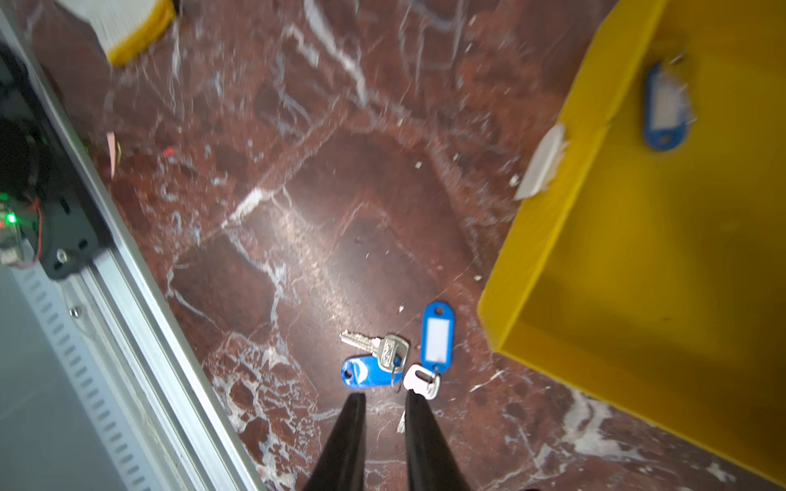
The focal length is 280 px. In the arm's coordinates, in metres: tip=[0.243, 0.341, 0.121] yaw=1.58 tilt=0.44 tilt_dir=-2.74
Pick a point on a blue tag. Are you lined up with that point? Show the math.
Blue tag: at (438, 316)
Going straight down, the gripper lands at: (412, 312)
Gap right in the picture ≈ 0.019 m
Gap up in the picture ≈ -0.001 m
Picture right, in the arm's axes = (cos(yaw), sin(yaw)) = (cos(1.58), sin(1.58)) = (-0.009, 1.000)
Picture up, in the arm's axes = (-sin(yaw), cos(yaw)) = (-1.000, -0.009)
Move = gap right × picture right + gap up × picture up = 0.019 × (-0.009, 1.000) + (-0.001) × (-1.000, -0.009) = (0.001, 0.019) m
New position = tip + move = (0.243, 0.341) + (0.001, 0.019) = (0.244, 0.360) m
Length of the move = √(0.001² + 0.019²) = 0.019 m
Lined up (within 0.02 m)? 0.019 < 0.02, so yes
